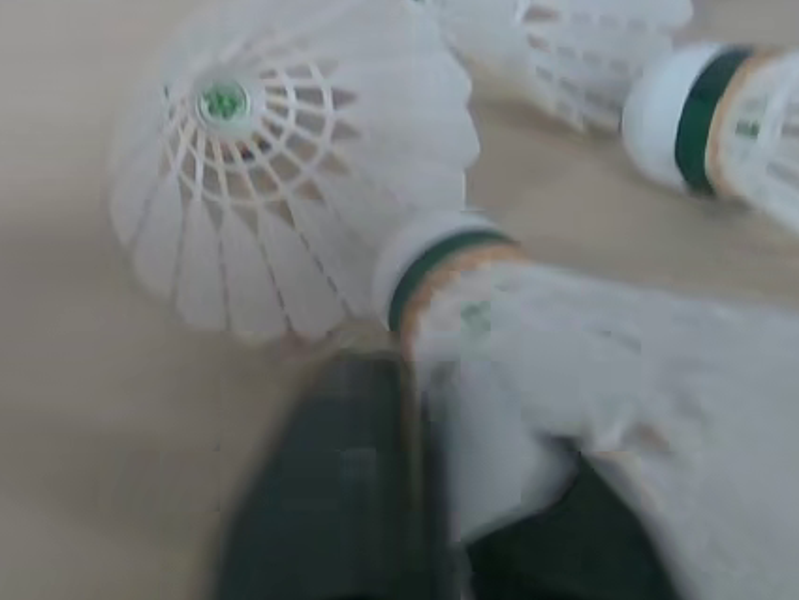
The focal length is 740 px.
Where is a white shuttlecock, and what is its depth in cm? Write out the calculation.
Pixel: (299, 121)
Edge pixels: (166, 297), (413, 9)
Apparent size = √((413 − 166)² + (297 − 9)²) = 379 px
Real size ≈ 6.9 cm
Depth = focal length × real size / apparent size = 740 × 6.9 / 379 = 13.5 cm
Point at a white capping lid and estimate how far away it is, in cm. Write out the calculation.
Pixel: (655, 102)
Edge pixels: (646, 174), (684, 48)
Apparent size = √((684 − 646)² + (174 − 48)²) = 132 px
Real size ≈ 2.1 cm
Depth = focal length × real size / apparent size = 740 × 2.1 / 132 = 11.8 cm
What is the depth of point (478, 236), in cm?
11.9
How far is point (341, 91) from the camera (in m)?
0.137
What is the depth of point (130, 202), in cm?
13.9
